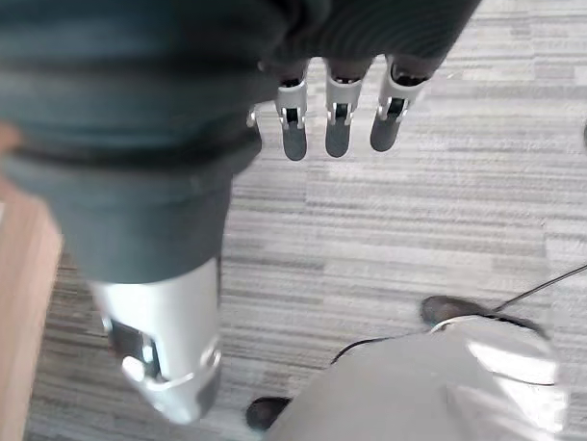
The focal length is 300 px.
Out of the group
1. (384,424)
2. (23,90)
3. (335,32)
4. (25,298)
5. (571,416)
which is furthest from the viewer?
(25,298)

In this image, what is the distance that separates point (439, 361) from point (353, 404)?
0.324 ft

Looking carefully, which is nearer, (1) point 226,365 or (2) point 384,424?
(2) point 384,424

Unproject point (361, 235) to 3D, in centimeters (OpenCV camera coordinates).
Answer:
(13.5, 3.0, 61.2)

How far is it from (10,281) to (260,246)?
0.53 m

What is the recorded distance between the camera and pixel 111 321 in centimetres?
7.7

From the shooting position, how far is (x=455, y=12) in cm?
7.7

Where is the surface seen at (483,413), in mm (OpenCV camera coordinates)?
(117, 120, 189)

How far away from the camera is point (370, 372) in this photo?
9.26 inches

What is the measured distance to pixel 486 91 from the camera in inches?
24.91

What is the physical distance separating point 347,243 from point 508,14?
579 millimetres

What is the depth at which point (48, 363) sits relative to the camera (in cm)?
64.8

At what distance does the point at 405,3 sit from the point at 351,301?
0.57m

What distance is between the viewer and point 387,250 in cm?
59.9

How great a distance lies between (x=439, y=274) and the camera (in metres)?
0.58

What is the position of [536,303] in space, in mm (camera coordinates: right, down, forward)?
(418, 144, 540)

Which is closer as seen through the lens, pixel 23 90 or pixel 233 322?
pixel 23 90

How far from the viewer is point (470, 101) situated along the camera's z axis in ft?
2.08

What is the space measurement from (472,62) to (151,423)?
0.99 meters

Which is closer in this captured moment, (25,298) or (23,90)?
(23,90)

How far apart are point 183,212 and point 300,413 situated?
0.20 metres

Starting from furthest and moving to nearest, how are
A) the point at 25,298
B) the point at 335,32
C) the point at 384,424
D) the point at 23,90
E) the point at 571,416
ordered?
1. the point at 25,298
2. the point at 571,416
3. the point at 384,424
4. the point at 335,32
5. the point at 23,90

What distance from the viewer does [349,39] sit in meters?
0.08
